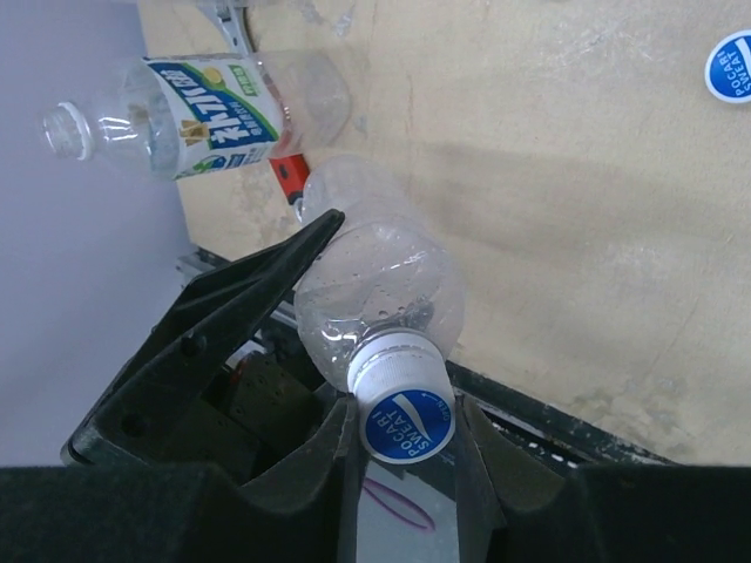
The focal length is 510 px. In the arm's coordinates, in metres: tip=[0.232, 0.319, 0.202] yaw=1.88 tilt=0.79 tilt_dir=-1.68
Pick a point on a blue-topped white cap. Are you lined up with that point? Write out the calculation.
Blue-topped white cap: pixel (407, 422)
Spot straight below the gripper: (409, 413)
Error right in the picture ~ 0.004 m
Error up in the picture ~ 0.003 m
Picture right, in the arm's axes = (cos(yaw), sin(yaw)) = (cos(1.88), sin(1.88)) = (-0.304, 0.953)
Picture up, in the arm's axes = (-sin(yaw), cos(yaw)) = (-0.953, -0.304)
Move = error right * picture right + error up * picture up = 0.004 * (-0.304, 0.953) + 0.003 * (-0.953, -0.304) = (-0.004, 0.003) m
Goal = tip + move = (0.232, 0.319) + (-0.004, 0.003) = (0.228, 0.322) m
Distance to move = sqrt((-0.004)**2 + 0.003**2) = 0.005 m
Lined up (within 0.02 m)? 0.005 < 0.02, so yes
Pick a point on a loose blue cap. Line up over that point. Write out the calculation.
Loose blue cap: pixel (745, 66)
Spot straight below the gripper: (409, 413)
Error right in the picture ~ 0.028 m
Error up in the picture ~ 0.090 m
Picture right, in the arm's axes = (cos(yaw), sin(yaw)) = (cos(1.88), sin(1.88)) = (-0.304, 0.953)
Picture up, in the arm's axes = (-sin(yaw), cos(yaw)) = (-0.953, -0.304)
Move = error right * picture right + error up * picture up = 0.028 * (-0.304, 0.953) + 0.090 * (-0.953, -0.304) = (-0.094, -0.001) m
Goal = tip + move = (0.232, 0.319) + (-0.094, -0.001) = (0.138, 0.318) m
Distance to move = sqrt((-0.094)**2 + (-0.001)**2) = 0.094 m
Lined up already (within 0.02 m)? 0.094 >= 0.02, so no
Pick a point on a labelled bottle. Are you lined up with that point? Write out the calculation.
Labelled bottle: pixel (193, 117)
Spot straight below the gripper: (409, 413)
Error right in the picture ~ -0.228 m
Error up in the picture ~ 0.058 m
Picture right, in the arm's axes = (cos(yaw), sin(yaw)) = (cos(1.88), sin(1.88)) = (-0.304, 0.953)
Picture up, in the arm's axes = (-sin(yaw), cos(yaw)) = (-0.953, -0.304)
Move = error right * picture right + error up * picture up = -0.228 * (-0.304, 0.953) + 0.058 * (-0.953, -0.304) = (0.014, -0.235) m
Goal = tip + move = (0.232, 0.319) + (0.014, -0.235) = (0.246, 0.084) m
Distance to move = sqrt(0.014**2 + (-0.235)**2) = 0.235 m
Lined up (within 0.02 m)? 0.235 >= 0.02, so no
